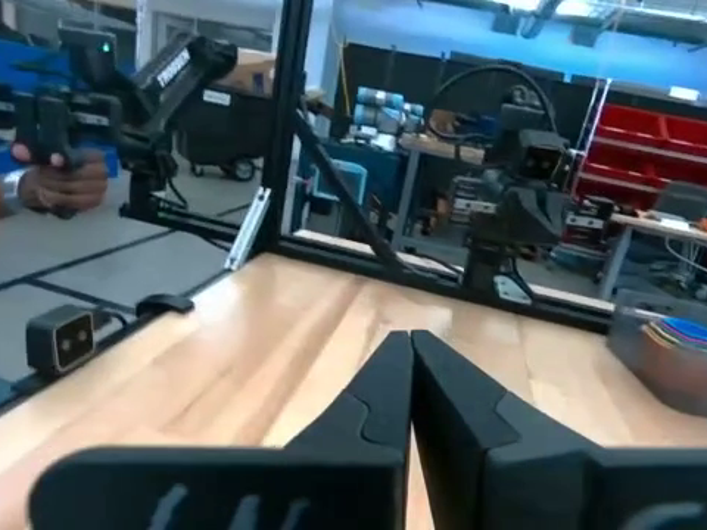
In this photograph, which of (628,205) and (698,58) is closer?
(628,205)

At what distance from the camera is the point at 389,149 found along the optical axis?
9.127 ft

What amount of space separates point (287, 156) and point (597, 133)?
373.3 centimetres

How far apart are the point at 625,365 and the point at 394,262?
0.355 metres

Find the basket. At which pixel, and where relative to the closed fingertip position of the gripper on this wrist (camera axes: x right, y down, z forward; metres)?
(697,361), offset (0.372, 0.088, 0.412)

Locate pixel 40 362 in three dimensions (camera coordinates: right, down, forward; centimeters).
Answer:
(-25.1, 7.9, 38.1)

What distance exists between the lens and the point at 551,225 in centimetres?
46.8

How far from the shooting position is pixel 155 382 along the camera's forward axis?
411mm

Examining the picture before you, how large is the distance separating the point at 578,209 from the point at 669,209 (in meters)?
3.535

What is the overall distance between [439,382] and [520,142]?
49.6 cm

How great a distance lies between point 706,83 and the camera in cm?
414.7

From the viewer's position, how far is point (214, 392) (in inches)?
16.24

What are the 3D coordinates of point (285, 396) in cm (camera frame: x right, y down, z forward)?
(-6.1, 11.7, 42.4)

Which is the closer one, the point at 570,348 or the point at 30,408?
the point at 30,408

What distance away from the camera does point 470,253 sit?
0.738 meters

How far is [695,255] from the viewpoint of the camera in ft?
11.478

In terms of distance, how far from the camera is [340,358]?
506 millimetres

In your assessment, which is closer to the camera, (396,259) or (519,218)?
(519,218)
